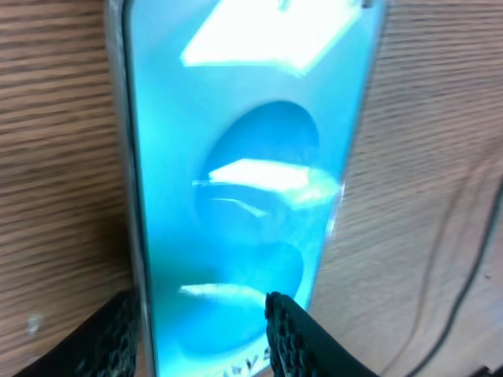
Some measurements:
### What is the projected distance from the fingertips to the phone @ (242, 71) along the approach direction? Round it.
1 cm

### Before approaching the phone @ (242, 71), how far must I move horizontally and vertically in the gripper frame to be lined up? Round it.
right by 1 cm, up by 6 cm

